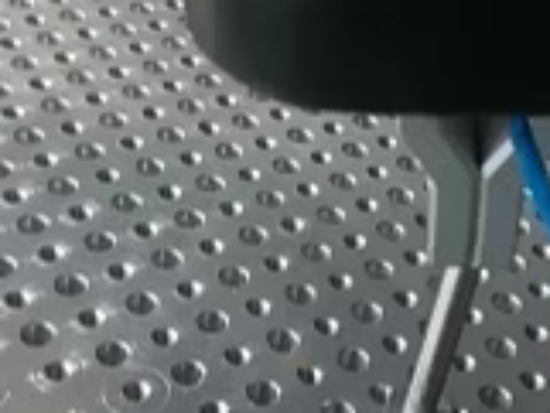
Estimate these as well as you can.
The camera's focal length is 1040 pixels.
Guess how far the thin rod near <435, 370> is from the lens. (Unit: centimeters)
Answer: 24.6cm from the camera.
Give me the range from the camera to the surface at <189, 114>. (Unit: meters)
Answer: I'd estimate 0.368m.
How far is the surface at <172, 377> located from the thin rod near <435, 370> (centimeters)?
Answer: Best guess: 6.9cm.
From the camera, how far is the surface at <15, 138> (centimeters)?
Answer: The depth is 34.6cm.
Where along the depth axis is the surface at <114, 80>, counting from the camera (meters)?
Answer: Roughly 0.379m.
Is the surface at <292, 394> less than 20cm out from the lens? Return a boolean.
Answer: false
